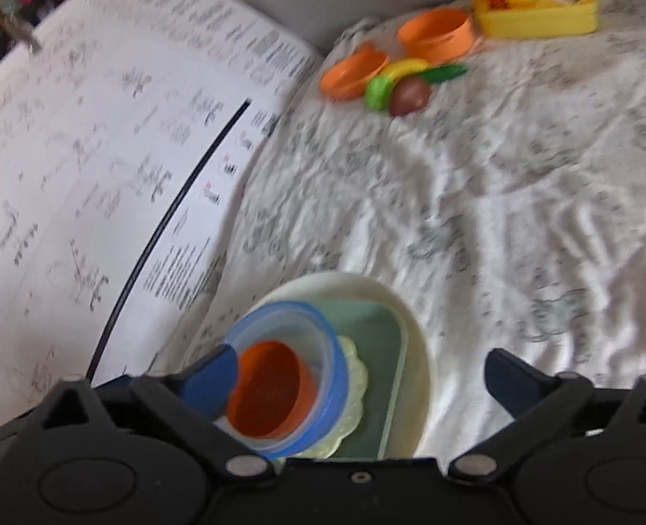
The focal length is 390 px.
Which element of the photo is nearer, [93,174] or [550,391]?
[550,391]

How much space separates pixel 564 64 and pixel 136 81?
0.55 meters

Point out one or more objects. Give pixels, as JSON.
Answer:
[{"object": "yellowish scalloped dish", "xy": [355, 373]}]

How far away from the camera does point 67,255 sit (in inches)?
15.27

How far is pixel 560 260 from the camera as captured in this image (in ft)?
0.71

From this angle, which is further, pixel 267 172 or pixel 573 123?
pixel 267 172

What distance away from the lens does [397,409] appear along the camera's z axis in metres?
0.21

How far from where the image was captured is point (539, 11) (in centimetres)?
30.8

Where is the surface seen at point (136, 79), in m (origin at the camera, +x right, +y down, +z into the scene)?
(-0.278, -0.261, 0.475)

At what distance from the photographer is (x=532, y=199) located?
24.9cm

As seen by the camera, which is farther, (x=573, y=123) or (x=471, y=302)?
(x=573, y=123)

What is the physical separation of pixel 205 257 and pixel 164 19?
16.87 inches

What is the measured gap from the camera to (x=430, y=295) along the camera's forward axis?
0.26 meters

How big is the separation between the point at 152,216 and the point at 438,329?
1.160 feet

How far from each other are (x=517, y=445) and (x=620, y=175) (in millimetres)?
262

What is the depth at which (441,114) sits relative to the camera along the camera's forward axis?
34.6cm

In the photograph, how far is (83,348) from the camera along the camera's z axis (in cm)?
37.2

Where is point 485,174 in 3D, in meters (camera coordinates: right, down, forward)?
(0.127, -0.069, 0.281)
